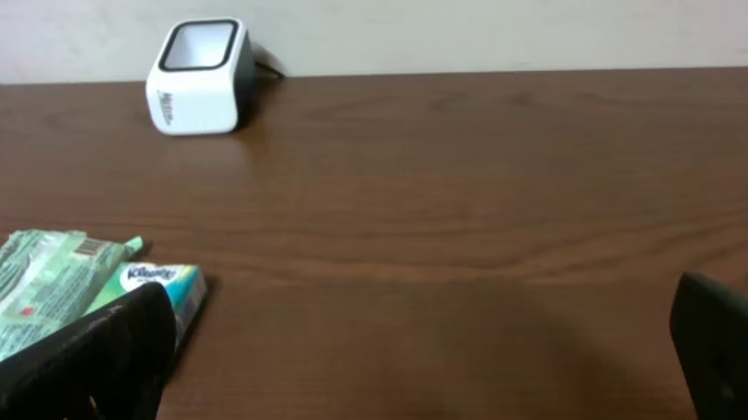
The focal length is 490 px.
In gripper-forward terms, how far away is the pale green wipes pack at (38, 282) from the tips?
The pale green wipes pack at (38, 282): 0.154 m.
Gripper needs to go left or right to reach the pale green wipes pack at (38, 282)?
It's left for the pale green wipes pack at (38, 282).
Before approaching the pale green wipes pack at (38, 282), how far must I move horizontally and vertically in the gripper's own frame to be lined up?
Aligning the claw with the pale green wipes pack at (38, 282) in the gripper's own frame takes 0.223 m left and 0.120 m down.
